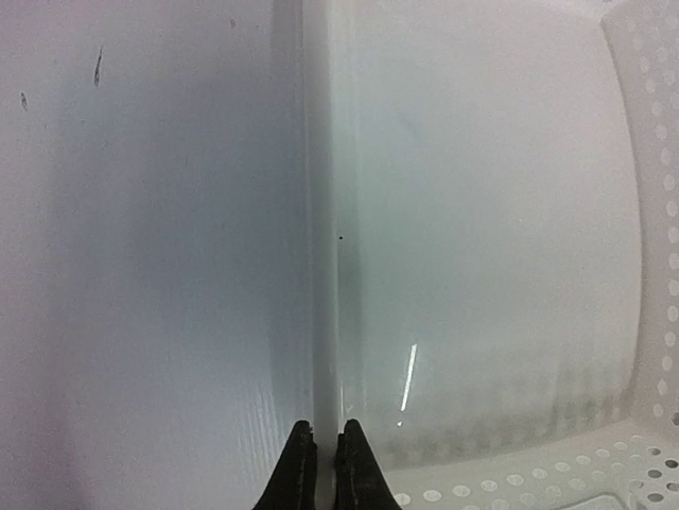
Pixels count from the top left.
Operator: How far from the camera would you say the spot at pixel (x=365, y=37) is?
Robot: It's about 6.3 inches away.
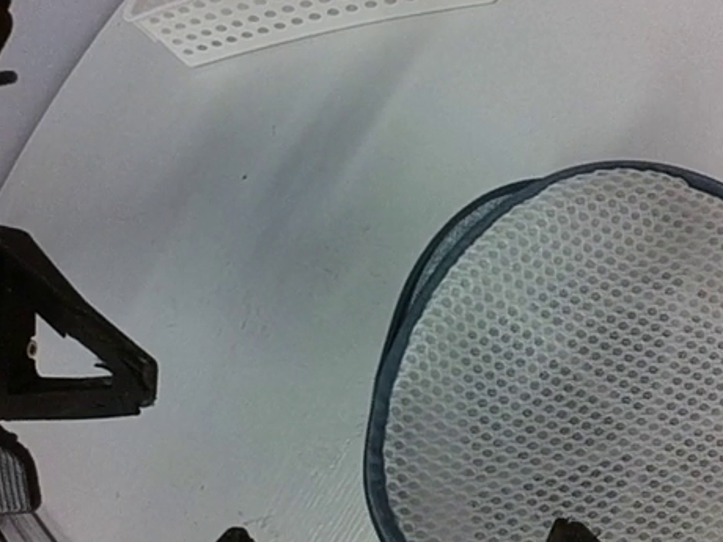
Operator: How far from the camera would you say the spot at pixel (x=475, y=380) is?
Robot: It's about 5.8 inches away.
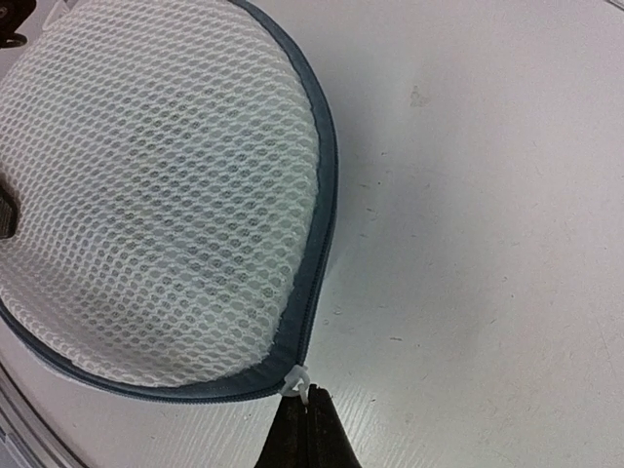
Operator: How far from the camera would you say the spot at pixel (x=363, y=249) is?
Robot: It's about 8.7 inches away.
